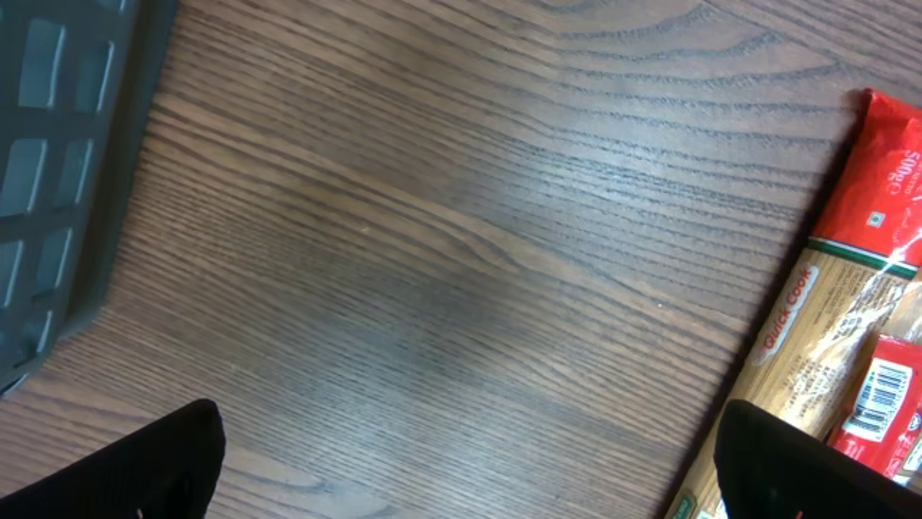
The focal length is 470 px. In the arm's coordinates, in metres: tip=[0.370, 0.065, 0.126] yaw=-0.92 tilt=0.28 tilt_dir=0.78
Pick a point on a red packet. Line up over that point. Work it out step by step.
Red packet: at (875, 434)
Spot straight below the gripper: (470, 282)
Offset right in the picture: about 0.166 m
Offset up in the picture: about -0.050 m
Picture right, in the arm's axes = (cos(yaw), sin(yaw)) = (cos(-0.92), sin(-0.92)) = (0.606, -0.796)
Picture up, in the arm's axes = (-sin(yaw), cos(yaw)) = (0.796, 0.606)
Move = offset right * picture right + offset up * picture up = 0.166 * (0.606, -0.796) + (-0.050) * (0.796, 0.606) = (0.061, -0.162) m
Target = tip + move = (0.370, 0.065) + (0.061, -0.162) = (0.431, -0.097) m
Distance to move = sqrt(0.061^2 + (-0.162)^2) = 0.173 m
Lined up to begin with (within 0.02 m)? 0.173 >= 0.02, so no
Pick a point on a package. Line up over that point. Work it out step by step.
Package: at (859, 261)
Spot straight below the gripper: (470, 282)
Offset right in the picture: about 0.165 m
Offset up in the picture: about 0.018 m
Picture right, in the arm's axes = (cos(yaw), sin(yaw)) = (cos(-0.92), sin(-0.92)) = (0.606, -0.796)
Picture up, in the arm's axes = (-sin(yaw), cos(yaw)) = (0.796, 0.606)
Move = offset right * picture right + offset up * picture up = 0.165 * (0.606, -0.796) + 0.018 * (0.796, 0.606) = (0.114, -0.120) m
Target = tip + move = (0.370, 0.065) + (0.114, -0.120) = (0.484, -0.055) m
Distance to move = sqrt(0.114^2 + (-0.120)^2) = 0.166 m
Lined up to begin with (within 0.02 m)? 0.166 >= 0.02, so no
